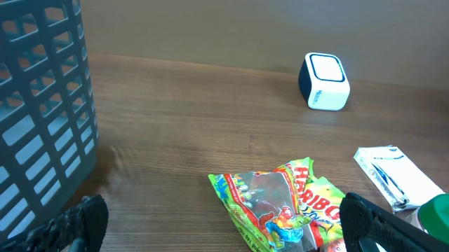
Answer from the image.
Planning a pinch grasp on the white barcode scanner: how wide is it (metres)?
0.110 metres.
Estimate how far from the lens the green lid is. Report lengths in metres.
0.248 metres.
Between the bright candy bag at (281,202) and the white barcode scanner, which is nearer the lens?
The bright candy bag.
